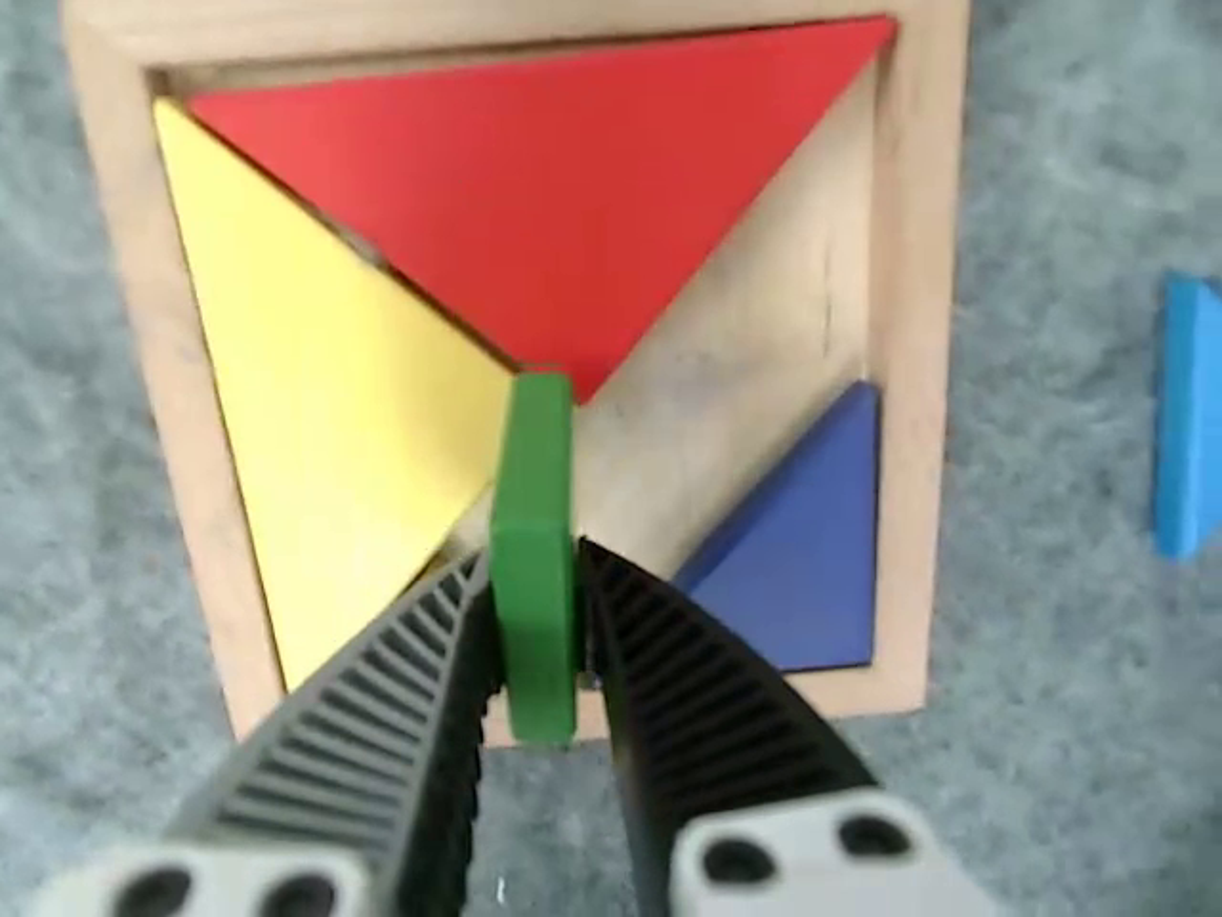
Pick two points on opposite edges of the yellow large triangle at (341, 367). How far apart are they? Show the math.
True size ≈ 3.9 cm
Endpoints: (218, 396), (469, 338)
Apparent size = √((469 - 218)² + (396 - 338)²) = 258 px
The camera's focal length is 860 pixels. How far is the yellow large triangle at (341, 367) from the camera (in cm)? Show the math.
Depth = focal length × true size / apparent size = 860 × 3.9 / 258 = 13.0 cm
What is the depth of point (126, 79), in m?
0.117
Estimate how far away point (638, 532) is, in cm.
14.9
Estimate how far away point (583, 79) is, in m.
0.119
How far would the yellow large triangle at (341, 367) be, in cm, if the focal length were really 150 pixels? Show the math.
Depth = focal length × true size / apparent size = 150 × 3.9 / 258 = 2.3 cm
